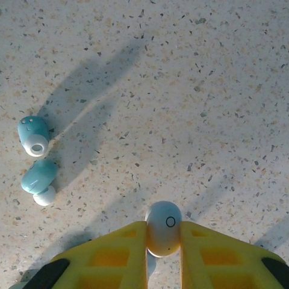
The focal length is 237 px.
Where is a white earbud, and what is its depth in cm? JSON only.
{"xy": [163, 228], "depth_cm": 8.9}
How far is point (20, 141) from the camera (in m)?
0.132
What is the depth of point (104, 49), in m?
0.147
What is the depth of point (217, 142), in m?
0.160
